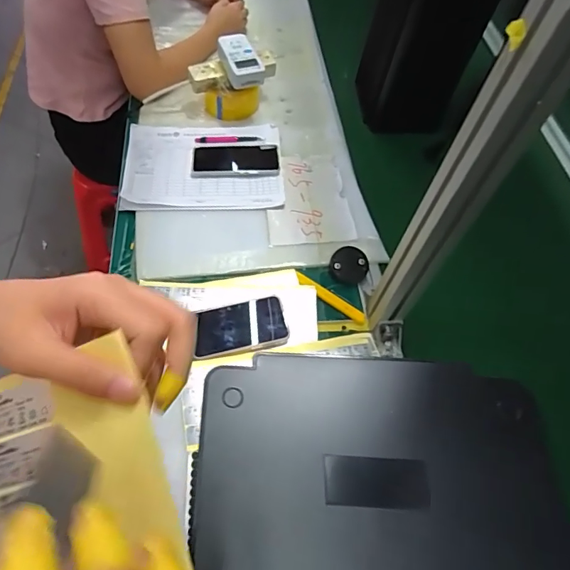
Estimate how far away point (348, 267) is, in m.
0.714
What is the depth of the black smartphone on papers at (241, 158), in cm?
85.1
